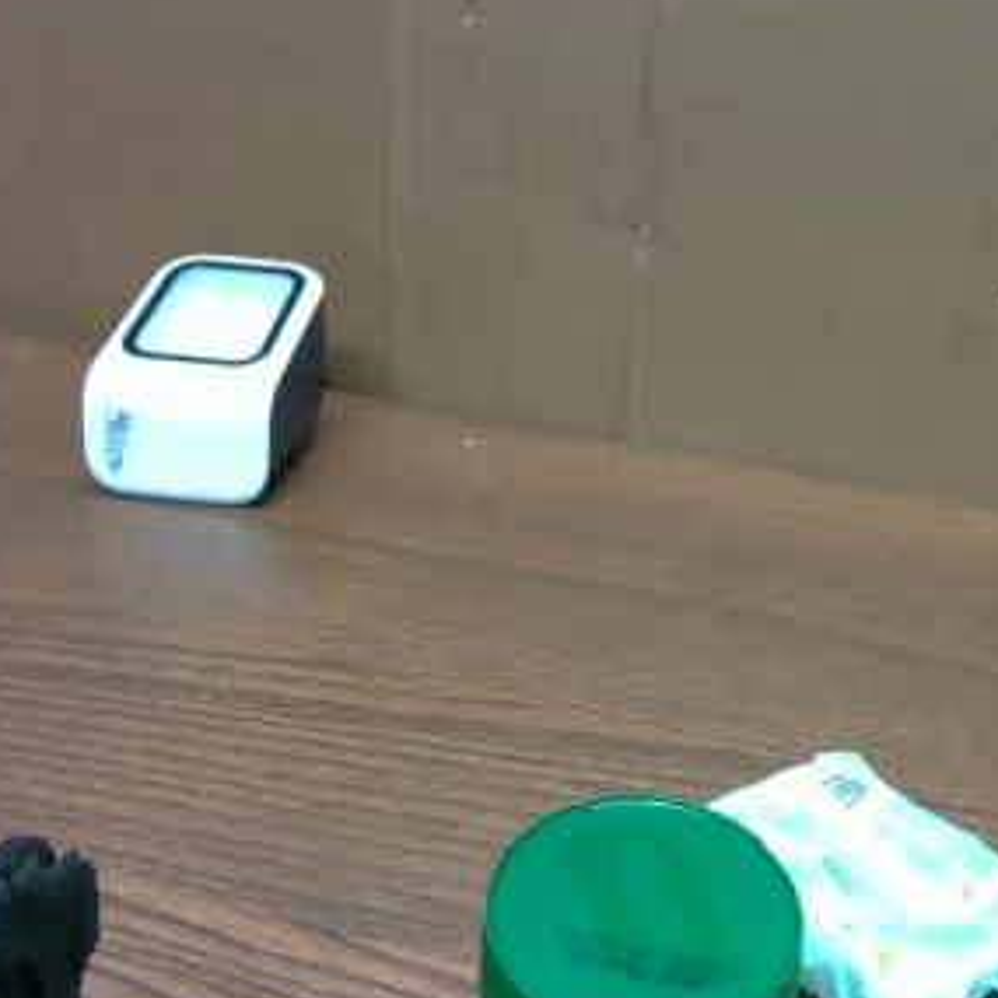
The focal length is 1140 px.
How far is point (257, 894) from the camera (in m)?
0.329
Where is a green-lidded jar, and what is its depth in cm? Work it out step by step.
Position in the image: (646, 908)
Opposite edges: (481, 957), (800, 957)
Span in pixels = 800 - 481 = 319 px
Real span ≈ 6.1 cm
Distance = focal length * real span / span in pixels = 1140 * 6.1 / 319 = 21.8 cm
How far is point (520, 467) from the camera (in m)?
0.614
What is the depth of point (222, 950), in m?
0.310
